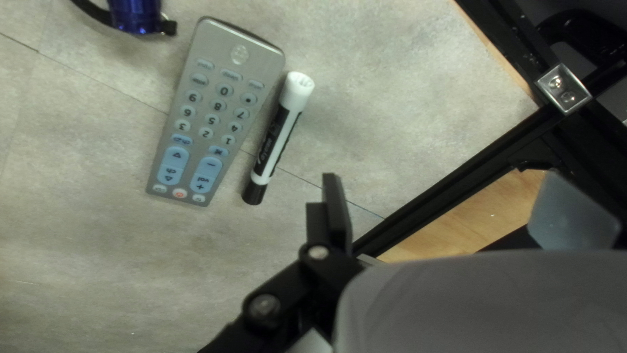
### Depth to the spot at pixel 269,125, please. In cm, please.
24.2 cm

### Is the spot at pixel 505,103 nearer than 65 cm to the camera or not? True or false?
true

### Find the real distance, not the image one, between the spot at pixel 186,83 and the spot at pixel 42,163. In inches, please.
6.0 in

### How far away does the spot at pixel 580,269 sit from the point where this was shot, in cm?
7.8 cm

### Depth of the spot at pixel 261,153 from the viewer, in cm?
25.8 cm

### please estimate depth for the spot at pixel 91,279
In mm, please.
384 mm

